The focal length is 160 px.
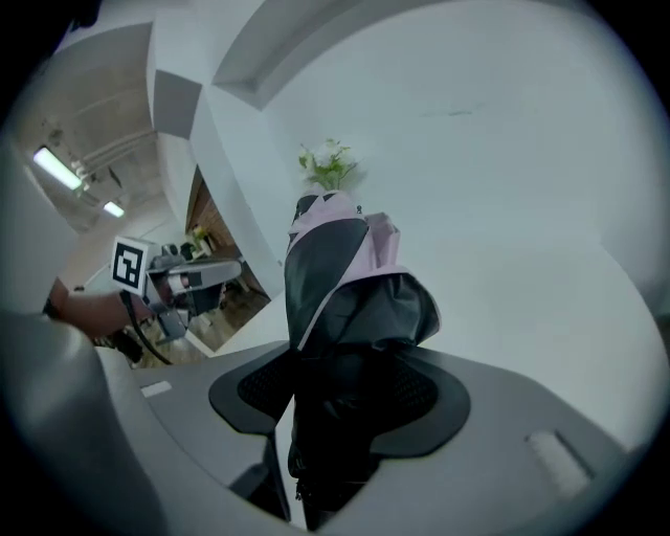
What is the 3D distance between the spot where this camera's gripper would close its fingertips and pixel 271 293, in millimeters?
863

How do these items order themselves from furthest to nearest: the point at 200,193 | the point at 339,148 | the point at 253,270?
the point at 200,193 → the point at 253,270 → the point at 339,148

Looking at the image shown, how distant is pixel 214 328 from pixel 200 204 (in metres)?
1.58

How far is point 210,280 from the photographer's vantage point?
0.18m

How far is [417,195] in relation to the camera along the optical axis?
35.6 centimetres

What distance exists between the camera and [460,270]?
0.858 feet

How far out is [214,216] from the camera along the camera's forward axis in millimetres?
1452

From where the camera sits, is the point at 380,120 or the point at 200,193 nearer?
the point at 380,120

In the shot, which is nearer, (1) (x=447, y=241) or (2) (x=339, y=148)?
(2) (x=339, y=148)

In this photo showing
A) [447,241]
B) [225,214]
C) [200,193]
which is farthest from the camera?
[200,193]

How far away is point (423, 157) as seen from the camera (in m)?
0.30

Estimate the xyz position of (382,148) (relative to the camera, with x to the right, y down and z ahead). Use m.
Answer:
(0.118, -0.291, 0.334)

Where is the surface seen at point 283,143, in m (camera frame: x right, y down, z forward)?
(-0.188, -0.434, 0.472)

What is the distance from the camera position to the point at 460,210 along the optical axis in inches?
12.34

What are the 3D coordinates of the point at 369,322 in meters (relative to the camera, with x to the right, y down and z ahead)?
(0.019, 0.034, 0.087)

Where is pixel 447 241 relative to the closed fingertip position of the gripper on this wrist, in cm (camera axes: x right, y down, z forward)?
(29.2, -11.2, 24.5)

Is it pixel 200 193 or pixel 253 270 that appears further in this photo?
pixel 200 193

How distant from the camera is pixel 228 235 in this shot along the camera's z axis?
4.829 ft

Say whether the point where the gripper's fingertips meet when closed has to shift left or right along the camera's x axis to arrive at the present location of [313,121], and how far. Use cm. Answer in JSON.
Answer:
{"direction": "left", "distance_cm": 5.8}

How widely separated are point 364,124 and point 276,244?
0.47 meters

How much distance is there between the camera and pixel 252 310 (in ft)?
5.69

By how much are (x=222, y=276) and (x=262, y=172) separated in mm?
460

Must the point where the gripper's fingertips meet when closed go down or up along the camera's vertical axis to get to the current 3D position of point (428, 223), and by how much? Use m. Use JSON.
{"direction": "up", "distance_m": 0.162}

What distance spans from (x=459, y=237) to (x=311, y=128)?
1.715ft

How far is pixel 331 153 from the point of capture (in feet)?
0.89

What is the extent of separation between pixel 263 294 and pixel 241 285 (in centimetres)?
52.4
